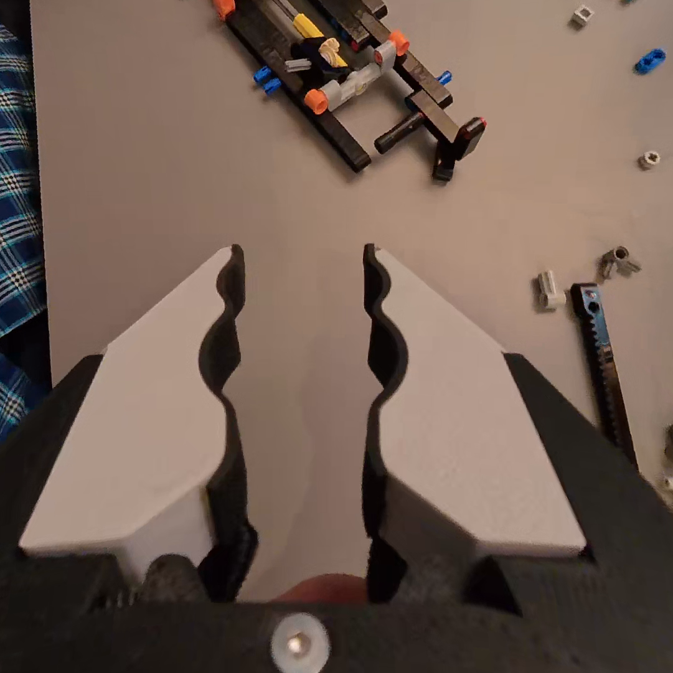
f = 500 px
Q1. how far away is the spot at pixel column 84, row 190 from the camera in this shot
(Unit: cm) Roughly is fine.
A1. 21 cm.

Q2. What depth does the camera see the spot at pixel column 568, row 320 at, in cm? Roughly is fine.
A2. 23 cm.

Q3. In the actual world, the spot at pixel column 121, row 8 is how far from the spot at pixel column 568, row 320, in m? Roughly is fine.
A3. 0.26 m.

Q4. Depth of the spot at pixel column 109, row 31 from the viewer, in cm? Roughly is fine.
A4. 23 cm.

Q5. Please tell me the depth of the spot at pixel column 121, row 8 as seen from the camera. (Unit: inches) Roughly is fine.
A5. 9 in.

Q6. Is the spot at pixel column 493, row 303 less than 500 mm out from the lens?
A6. Yes.

